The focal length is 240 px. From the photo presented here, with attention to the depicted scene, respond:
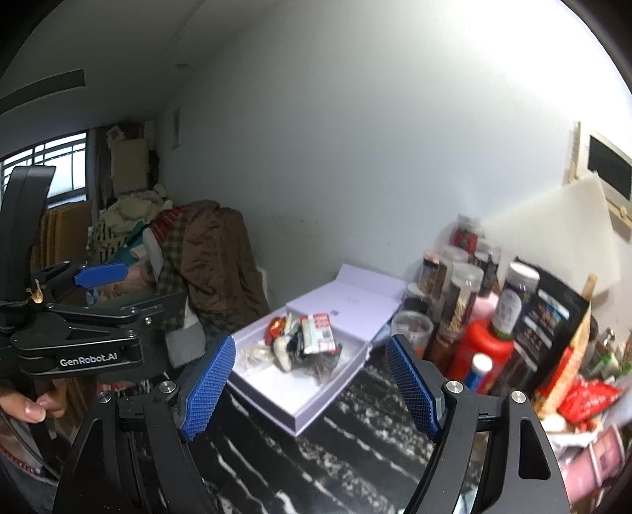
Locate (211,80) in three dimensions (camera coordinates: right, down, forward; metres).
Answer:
(-0.645, -1.208, 1.104)

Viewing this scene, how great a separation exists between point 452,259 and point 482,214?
0.167 m

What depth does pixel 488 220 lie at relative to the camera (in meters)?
0.443

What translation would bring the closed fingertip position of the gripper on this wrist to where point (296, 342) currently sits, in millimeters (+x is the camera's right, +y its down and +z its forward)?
(-32, 101, 319)

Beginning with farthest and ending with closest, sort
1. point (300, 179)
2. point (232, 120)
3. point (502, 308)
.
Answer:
point (232, 120), point (300, 179), point (502, 308)

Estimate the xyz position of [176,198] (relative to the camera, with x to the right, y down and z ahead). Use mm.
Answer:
(-1230, -653, 1899)

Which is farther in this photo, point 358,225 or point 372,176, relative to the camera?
point 358,225

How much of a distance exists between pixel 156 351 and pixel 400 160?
1.322m

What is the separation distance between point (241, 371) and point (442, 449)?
1.482 feet

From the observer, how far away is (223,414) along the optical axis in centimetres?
34.4

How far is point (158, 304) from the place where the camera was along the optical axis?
0.466 ft

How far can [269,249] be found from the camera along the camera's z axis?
105.2 centimetres

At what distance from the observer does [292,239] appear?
93.4 centimetres

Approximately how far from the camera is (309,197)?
32.13 inches

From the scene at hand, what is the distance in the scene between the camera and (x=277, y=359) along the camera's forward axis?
1.564ft

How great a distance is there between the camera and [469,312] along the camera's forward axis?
0.370 m

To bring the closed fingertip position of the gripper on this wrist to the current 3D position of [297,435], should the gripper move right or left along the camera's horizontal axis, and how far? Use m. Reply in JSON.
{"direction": "left", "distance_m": 0.025}

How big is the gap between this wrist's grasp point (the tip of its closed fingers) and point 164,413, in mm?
86

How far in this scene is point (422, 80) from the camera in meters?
0.433

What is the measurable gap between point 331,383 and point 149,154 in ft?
10.644

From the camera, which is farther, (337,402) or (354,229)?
(354,229)

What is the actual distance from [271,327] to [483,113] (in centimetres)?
69.4

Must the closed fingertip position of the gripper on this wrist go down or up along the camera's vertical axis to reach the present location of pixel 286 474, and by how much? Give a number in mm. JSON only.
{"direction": "down", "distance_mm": 254}

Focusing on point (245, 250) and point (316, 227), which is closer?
point (316, 227)

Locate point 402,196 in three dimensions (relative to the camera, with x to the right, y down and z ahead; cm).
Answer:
(23.8, -19.4, 59.0)

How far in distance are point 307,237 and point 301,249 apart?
6.1 cm

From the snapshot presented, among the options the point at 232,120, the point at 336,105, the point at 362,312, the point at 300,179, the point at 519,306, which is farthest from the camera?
the point at 232,120
